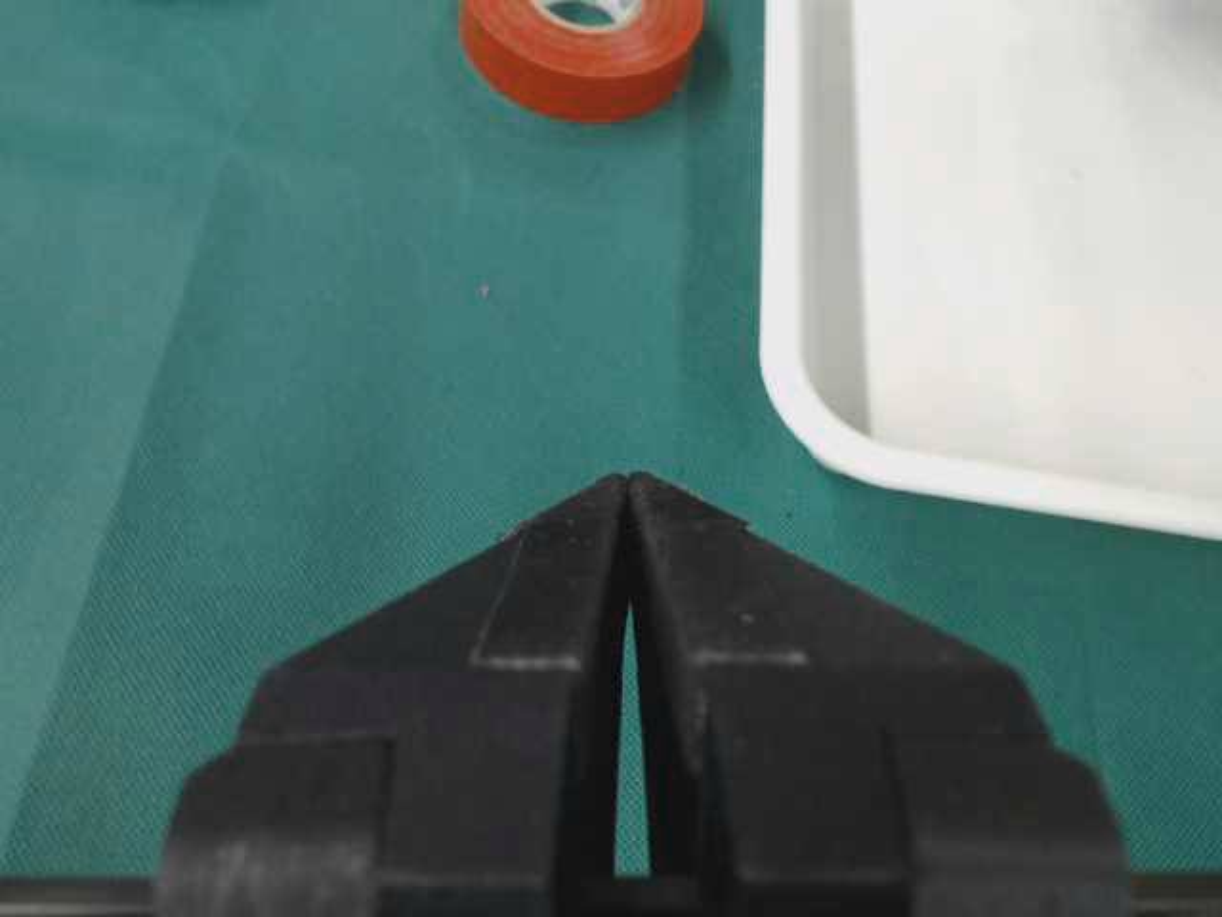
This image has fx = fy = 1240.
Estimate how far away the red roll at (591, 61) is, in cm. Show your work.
True span ≈ 6.3 cm
Opposite edges: (470, 61), (688, 61)
Span in the image = 688 − 470 = 218 px
Distance from the camera = focal length × true span ÷ span in the image = 1240 × 6.3 ÷ 218 = 35.8 cm
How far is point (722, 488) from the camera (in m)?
0.31
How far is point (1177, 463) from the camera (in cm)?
34.1
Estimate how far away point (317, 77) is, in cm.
35.5
